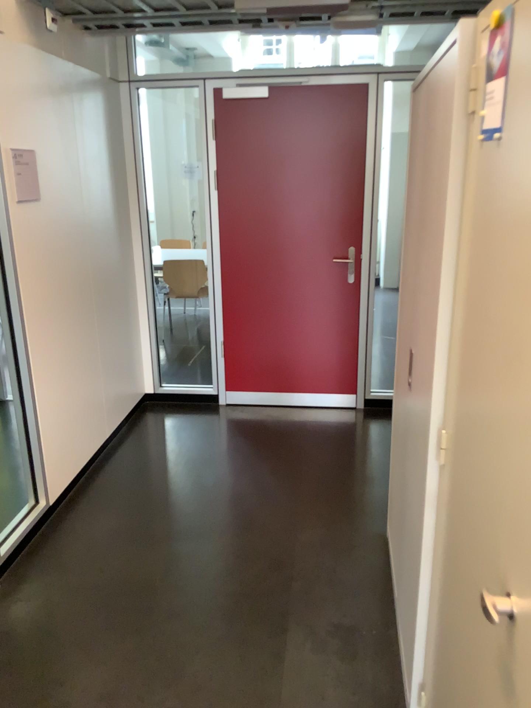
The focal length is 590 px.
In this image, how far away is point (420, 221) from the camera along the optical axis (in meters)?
1.93

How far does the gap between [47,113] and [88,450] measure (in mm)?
1760

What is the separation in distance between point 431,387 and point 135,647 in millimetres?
1426

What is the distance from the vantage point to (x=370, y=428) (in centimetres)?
385

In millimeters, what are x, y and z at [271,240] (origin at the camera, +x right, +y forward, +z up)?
(44, 3848, 694)

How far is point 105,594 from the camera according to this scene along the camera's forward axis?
2.31 m

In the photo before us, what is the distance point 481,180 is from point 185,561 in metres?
2.02

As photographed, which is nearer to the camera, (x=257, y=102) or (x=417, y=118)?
(x=417, y=118)

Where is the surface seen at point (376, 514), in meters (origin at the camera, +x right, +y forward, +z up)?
(0.54, 2.82, -0.81)

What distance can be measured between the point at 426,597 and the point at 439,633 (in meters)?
0.15

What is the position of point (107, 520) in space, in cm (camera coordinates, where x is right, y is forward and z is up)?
(-75, 281, -83)

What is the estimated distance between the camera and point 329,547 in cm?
258

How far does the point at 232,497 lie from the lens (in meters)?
3.00

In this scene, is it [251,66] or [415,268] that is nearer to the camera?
[415,268]

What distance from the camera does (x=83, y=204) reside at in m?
3.12

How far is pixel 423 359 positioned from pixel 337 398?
2.41m

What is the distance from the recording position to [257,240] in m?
3.86

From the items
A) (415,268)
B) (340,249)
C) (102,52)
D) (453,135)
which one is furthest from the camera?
(340,249)

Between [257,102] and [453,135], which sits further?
[257,102]

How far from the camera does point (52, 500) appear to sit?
281cm

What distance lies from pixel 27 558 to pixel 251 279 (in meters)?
2.17

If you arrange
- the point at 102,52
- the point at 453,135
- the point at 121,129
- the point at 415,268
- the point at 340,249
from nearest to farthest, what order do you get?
the point at 453,135
the point at 415,268
the point at 102,52
the point at 121,129
the point at 340,249

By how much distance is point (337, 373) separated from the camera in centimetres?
409
